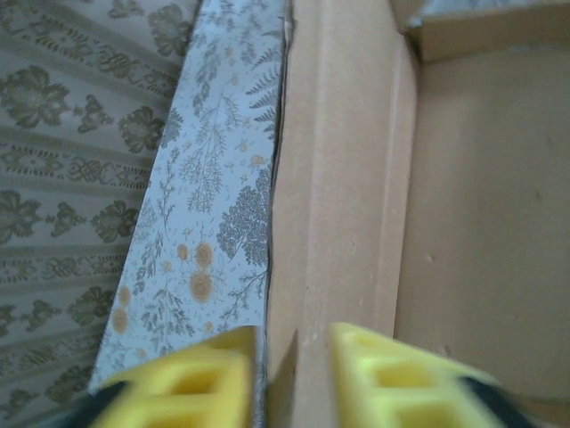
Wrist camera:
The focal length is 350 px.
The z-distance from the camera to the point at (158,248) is 49.6 centimeters.
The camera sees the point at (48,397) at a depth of 53.4 centimeters.
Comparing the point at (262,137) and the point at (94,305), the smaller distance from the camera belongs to the point at (262,137).
